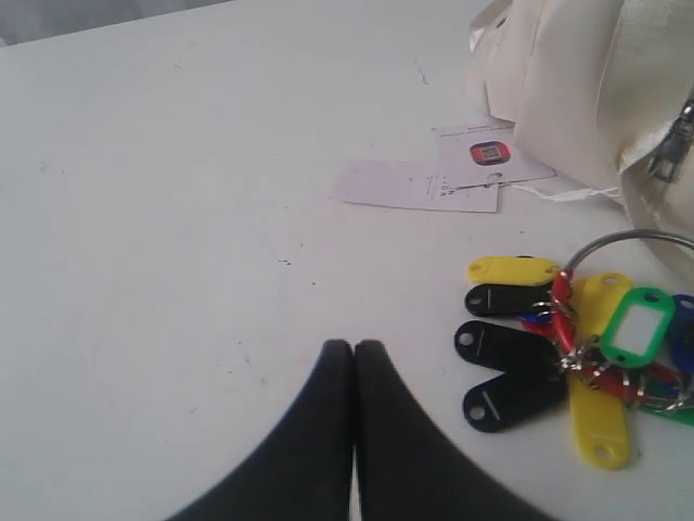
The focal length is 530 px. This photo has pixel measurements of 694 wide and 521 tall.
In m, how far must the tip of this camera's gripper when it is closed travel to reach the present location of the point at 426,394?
0.147

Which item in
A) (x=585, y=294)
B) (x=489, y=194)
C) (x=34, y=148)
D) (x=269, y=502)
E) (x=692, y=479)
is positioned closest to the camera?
(x=269, y=502)

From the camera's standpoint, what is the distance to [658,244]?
0.270 m

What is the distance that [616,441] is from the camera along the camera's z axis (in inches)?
8.82

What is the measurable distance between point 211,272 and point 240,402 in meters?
0.096

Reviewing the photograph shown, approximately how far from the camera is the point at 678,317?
0.251 m

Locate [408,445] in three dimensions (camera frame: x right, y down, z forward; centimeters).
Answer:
(0.9, 3.0, 7.6)

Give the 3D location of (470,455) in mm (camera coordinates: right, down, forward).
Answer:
(54, 95, 234)

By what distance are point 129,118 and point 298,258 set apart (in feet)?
0.860

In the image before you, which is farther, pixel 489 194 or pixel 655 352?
pixel 489 194

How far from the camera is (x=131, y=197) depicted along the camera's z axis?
407 millimetres

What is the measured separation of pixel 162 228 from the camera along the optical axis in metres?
0.375

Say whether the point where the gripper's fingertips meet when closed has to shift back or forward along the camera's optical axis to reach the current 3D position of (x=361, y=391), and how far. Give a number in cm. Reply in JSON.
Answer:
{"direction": "back", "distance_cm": 2.8}

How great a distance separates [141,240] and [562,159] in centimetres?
27.6

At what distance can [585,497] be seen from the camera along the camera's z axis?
0.215m

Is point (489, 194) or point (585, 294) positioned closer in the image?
point (585, 294)

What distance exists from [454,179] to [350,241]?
0.282ft

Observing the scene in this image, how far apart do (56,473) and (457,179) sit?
281 millimetres

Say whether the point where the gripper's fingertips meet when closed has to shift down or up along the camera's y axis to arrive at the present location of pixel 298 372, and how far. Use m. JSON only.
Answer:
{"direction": "down", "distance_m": 0.038}

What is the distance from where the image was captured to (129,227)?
1.252 feet

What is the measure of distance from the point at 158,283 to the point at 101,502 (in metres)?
0.129

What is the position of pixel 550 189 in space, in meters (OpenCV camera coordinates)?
(0.130, -0.030, 0.340)

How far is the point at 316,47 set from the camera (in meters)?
0.534

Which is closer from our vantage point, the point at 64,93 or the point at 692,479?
the point at 692,479

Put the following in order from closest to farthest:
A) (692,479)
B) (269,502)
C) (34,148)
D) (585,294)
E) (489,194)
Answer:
(269,502) < (692,479) < (585,294) < (489,194) < (34,148)

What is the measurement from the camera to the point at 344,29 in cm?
55.0

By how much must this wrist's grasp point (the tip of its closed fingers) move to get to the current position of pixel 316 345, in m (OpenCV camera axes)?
(-0.017, 0.026, 0.165)
